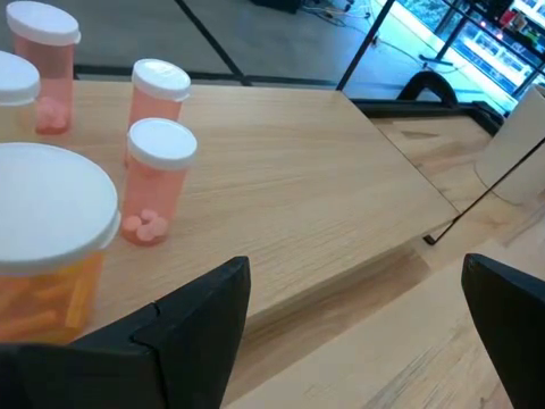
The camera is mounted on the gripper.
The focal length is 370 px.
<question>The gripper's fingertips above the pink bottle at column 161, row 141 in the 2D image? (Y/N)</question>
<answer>N.</answer>
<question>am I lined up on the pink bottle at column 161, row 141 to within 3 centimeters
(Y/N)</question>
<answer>N.</answer>
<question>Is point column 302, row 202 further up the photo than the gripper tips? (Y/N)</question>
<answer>Y.</answer>
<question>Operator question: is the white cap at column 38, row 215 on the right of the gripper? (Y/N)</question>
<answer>N.</answer>
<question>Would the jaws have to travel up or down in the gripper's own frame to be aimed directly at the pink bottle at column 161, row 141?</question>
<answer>To aim directly at the pink bottle at column 161, row 141, the end effector must shift, in its own frame, up.</answer>
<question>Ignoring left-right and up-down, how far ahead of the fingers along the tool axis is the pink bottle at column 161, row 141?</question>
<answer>In the pointing direction, the distance still to close between the jaws and the pink bottle at column 161, row 141 is 0.055 meters.</answer>
